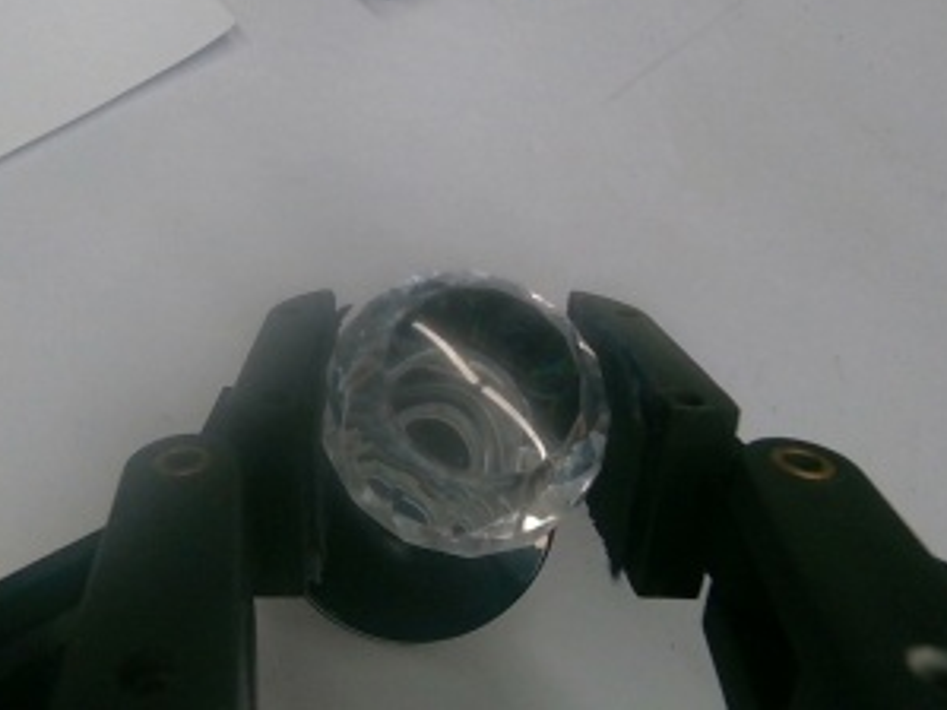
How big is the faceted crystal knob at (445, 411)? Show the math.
Physical size ≈ 3.5 cm
Endpoints: (332, 392), (604, 438)
Size in pixels = √((604 - 332)² + (438 - 392)²) = 276 px
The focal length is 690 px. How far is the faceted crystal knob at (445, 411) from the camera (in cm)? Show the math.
Depth = focal length × physical size / size in pixels = 690 × 3.5 / 276 = 8.8 cm
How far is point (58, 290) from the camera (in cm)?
15.7
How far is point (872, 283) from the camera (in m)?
0.181
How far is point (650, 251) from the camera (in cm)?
17.8
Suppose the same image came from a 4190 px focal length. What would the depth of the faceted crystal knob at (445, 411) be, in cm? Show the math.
Depth = focal length × physical size / size in pixels = 4190 × 3.5 / 276 = 53.1 cm
